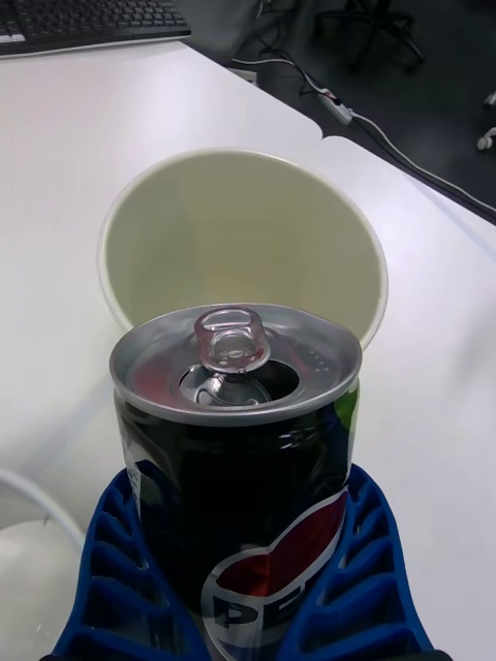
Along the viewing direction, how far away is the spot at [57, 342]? 46.6 centimetres
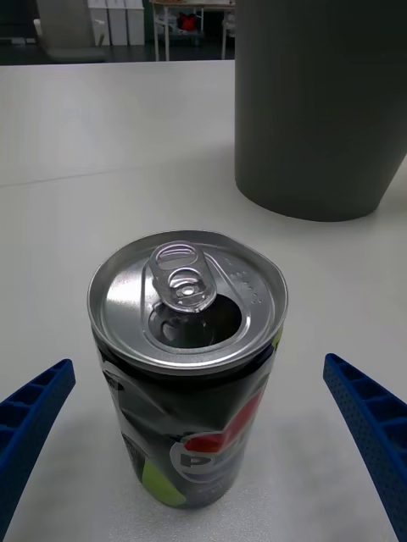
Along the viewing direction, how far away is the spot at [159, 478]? 12.1 centimetres
